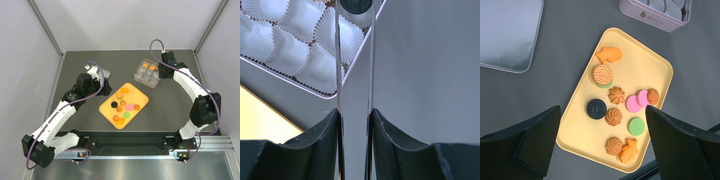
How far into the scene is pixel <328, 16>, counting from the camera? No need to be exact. 229 millimeters from the camera.
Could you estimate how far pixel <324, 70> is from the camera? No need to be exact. Around 253 millimeters.
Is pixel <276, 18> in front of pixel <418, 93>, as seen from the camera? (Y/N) Y
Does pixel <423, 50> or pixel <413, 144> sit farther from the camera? Pixel <423, 50> is the more distant one.
